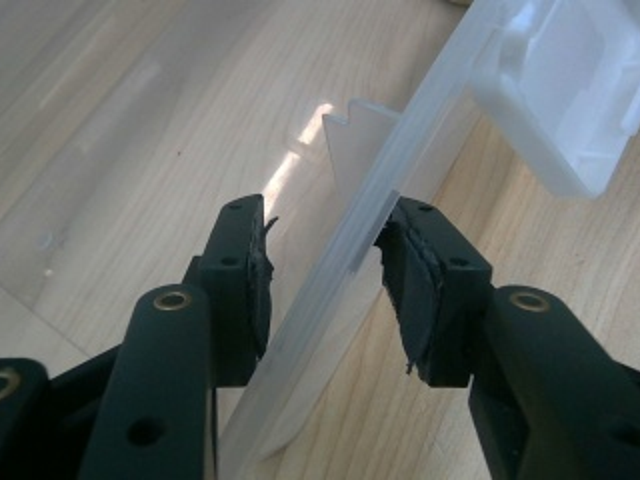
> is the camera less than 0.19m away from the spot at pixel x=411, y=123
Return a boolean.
True
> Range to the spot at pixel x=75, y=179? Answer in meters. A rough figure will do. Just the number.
0.21
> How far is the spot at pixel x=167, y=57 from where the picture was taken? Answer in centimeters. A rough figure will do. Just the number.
23
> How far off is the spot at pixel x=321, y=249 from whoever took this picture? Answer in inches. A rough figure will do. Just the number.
7
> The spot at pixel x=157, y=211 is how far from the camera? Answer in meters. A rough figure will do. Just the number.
0.20
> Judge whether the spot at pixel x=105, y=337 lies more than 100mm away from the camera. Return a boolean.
True
